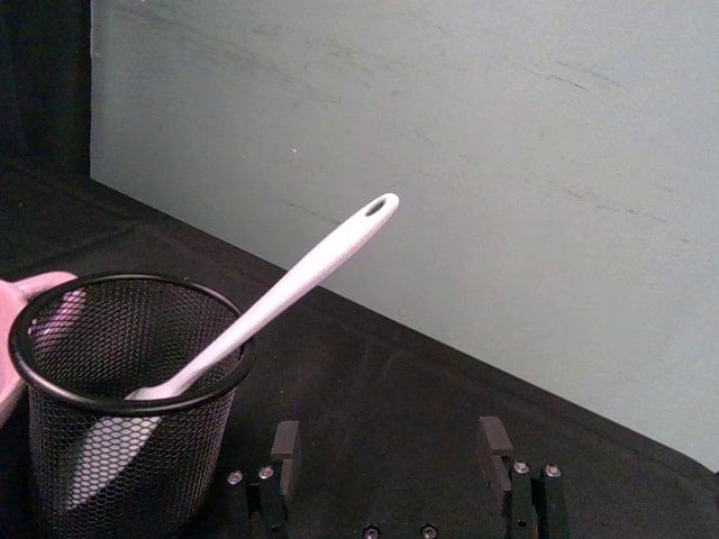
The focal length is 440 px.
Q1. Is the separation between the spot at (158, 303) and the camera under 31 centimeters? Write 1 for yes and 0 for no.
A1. 1

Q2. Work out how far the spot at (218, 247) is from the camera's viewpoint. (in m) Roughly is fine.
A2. Approximately 0.45 meters

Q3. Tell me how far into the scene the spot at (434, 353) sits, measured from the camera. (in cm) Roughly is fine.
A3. Approximately 41 centimeters

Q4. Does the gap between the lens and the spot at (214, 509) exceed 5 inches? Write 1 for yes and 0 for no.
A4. 1

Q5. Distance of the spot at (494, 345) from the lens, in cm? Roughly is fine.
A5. Approximately 76 centimeters

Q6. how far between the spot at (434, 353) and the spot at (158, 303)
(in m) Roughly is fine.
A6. Approximately 0.26 meters

